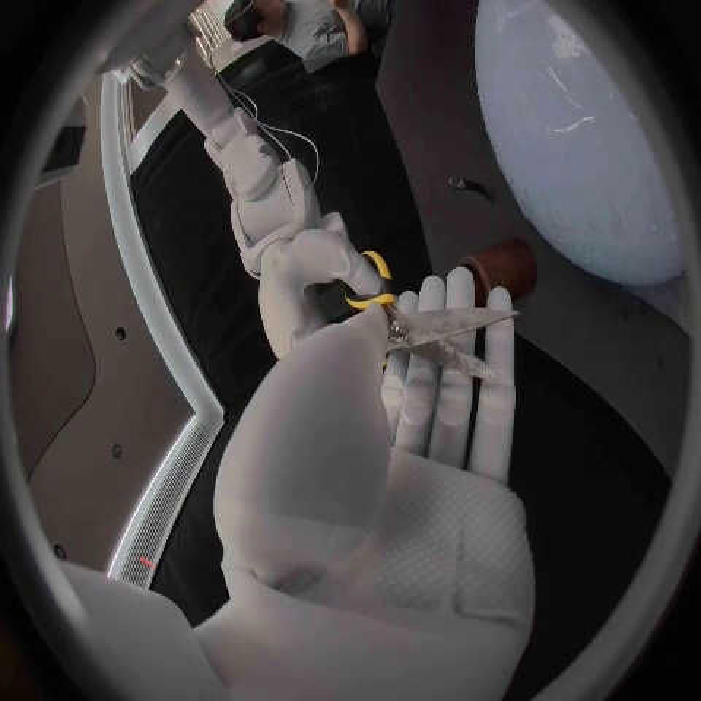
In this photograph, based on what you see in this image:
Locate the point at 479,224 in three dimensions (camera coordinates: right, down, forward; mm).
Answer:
(254, -203, 316)

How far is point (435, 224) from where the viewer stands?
1.606ft

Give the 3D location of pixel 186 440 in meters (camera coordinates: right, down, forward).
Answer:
(-1.106, 0.475, 0.999)

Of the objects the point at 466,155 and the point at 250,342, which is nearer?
the point at 466,155

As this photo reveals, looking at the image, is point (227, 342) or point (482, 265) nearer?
point (482, 265)

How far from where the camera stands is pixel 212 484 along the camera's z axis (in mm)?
876

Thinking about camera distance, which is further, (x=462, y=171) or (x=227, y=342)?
(x=227, y=342)

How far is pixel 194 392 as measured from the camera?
1178 millimetres

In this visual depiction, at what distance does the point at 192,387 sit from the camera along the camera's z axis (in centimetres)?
116.4

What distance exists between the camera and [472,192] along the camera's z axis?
0.972ft

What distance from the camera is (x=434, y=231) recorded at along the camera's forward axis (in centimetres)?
51.5

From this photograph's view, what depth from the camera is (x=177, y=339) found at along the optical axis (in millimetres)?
1104

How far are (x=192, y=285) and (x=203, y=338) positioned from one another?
0.316 meters

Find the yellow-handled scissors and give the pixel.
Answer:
[438, 330]

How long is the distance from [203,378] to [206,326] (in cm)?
35.6

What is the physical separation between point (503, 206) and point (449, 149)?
0.163m

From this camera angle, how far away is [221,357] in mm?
1260

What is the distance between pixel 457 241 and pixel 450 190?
102 millimetres
